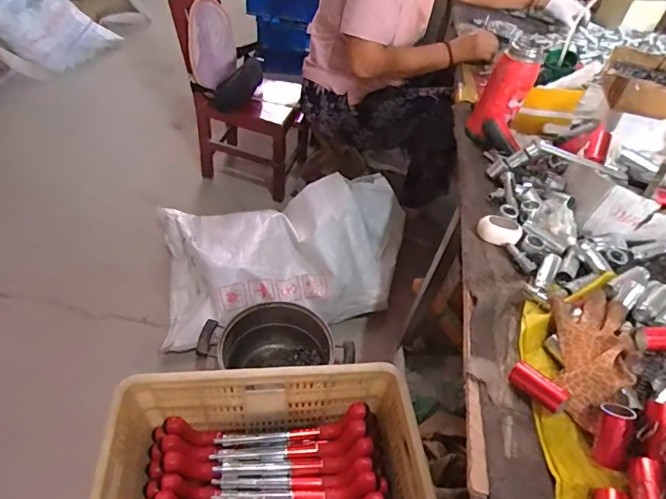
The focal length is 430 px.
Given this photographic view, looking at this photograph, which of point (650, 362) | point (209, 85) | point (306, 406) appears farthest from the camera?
point (209, 85)

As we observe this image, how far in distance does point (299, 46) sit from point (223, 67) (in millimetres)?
1010

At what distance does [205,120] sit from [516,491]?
1440 millimetres

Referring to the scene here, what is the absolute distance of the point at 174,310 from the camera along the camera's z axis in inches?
46.59

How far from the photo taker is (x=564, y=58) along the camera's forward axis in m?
0.941

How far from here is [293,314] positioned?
1096 millimetres

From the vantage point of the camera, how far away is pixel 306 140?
1792 mm

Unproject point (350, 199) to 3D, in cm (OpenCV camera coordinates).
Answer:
(4.9, -14.5, 129.7)

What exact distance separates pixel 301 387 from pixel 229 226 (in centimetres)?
64.0

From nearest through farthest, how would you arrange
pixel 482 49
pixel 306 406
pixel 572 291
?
1. pixel 572 291
2. pixel 306 406
3. pixel 482 49

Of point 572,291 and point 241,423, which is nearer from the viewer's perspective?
point 572,291

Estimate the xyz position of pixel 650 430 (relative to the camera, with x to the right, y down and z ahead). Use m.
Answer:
(0.332, 0.191, 0.454)

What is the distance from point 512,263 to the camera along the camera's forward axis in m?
0.664

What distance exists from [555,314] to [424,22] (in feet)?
3.513

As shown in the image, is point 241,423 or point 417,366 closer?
point 241,423

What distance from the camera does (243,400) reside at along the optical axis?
83.6 cm

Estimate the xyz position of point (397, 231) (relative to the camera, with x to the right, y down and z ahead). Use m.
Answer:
(0.201, -0.053, 1.365)

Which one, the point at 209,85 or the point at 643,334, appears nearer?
the point at 643,334

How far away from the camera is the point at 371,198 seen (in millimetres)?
1449

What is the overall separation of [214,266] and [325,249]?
31.3 centimetres

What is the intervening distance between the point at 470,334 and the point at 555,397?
4.88 inches

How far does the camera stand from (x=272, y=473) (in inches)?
33.86

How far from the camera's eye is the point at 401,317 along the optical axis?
1.264 m
